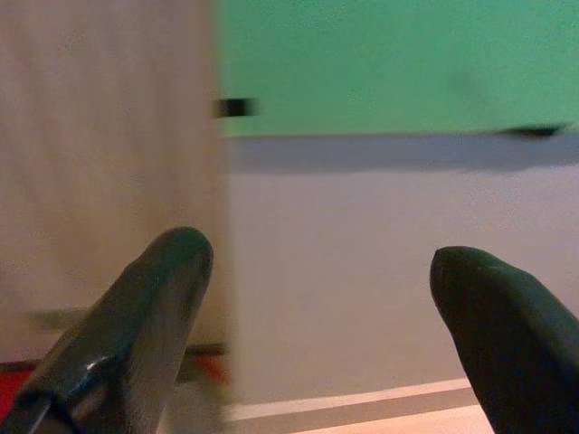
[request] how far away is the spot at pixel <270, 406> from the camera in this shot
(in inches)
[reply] approx. 30.6 in
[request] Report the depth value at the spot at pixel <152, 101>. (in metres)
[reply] approx. 0.501 m
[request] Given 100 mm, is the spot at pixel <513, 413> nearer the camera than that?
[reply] yes
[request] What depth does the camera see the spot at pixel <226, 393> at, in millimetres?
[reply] approx. 757 mm
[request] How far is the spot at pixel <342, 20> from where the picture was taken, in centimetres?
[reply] approx. 32.3 cm
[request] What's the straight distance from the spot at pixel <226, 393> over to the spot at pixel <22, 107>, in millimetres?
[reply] approx. 619 mm
